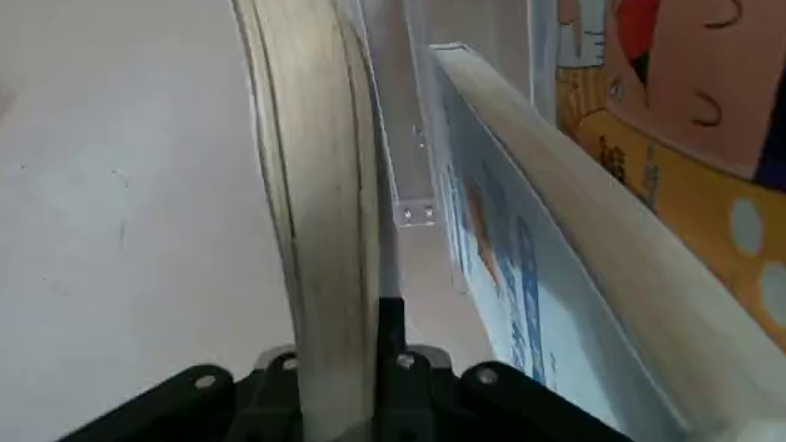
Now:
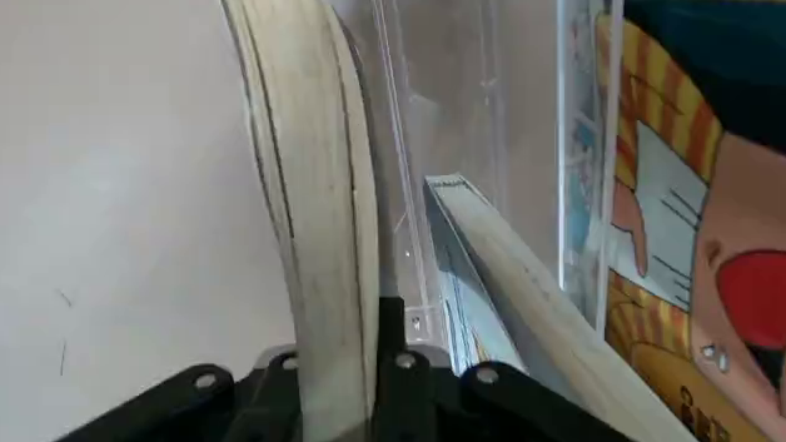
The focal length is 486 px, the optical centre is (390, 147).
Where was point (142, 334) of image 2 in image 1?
[184, 216]
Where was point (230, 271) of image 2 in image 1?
hidden
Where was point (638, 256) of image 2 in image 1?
[576, 40]
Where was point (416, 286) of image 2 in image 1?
[427, 178]
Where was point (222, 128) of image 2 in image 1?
hidden
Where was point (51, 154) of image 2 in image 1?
[108, 43]
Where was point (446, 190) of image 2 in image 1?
[447, 53]
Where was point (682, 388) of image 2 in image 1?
[600, 138]
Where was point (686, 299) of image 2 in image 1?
[601, 54]
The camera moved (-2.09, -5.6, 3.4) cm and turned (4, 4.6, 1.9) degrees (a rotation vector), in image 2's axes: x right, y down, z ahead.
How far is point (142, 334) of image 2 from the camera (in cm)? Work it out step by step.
In image 1: (184, 216)
Lens distortion: small
Corrected for the turn = (184, 216) rotated by (-4, -4.6, -1.9) degrees = (136, 262)
Shift in y = 262 - 334 = -72 px
Pixels from centre = 262 - 147 = 115 px
Depth = (focal length · move down - pixels from centre · move ahead) / shift = (486 · (-5.6) - 115 · 3.4) / (-72) = (-2721.6 - 391) / (-72) = -3112.6 / (-72) = 43.2 cm
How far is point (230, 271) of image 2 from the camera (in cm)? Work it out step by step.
In image 1: hidden, so can't triangulate
Depth ≈ 39.2 cm
